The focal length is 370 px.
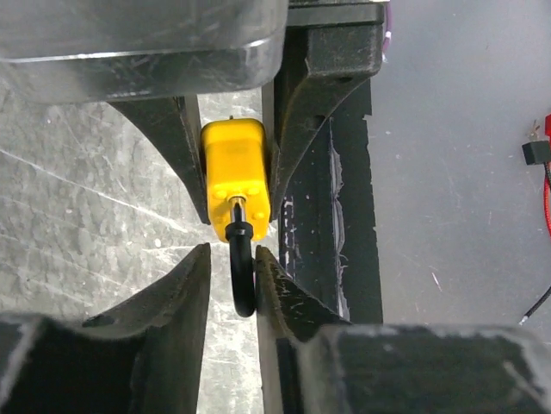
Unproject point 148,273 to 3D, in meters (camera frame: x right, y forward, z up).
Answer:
(-0.132, 0.377, -0.069)

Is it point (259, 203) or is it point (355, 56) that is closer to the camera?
point (355, 56)

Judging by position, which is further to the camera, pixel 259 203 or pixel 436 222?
pixel 436 222

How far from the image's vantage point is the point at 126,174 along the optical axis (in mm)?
389

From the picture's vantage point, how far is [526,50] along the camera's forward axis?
614 mm

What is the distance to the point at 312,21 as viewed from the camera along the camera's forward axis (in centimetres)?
9.7

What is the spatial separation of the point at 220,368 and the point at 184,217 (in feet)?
1.199

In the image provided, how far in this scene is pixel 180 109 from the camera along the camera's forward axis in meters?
0.122

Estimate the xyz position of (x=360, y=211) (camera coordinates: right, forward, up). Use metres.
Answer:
(0.102, 0.462, -0.006)

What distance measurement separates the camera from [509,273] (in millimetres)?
516

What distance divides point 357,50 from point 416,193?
42.4cm

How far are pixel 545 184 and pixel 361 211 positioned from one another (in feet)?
1.016

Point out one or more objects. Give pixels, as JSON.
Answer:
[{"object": "black shackle", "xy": [243, 285]}]

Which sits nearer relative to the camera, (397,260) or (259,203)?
(259,203)

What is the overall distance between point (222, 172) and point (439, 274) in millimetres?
415

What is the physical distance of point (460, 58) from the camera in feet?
1.858

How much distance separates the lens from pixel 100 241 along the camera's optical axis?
368 millimetres

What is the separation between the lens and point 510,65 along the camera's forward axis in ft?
1.955
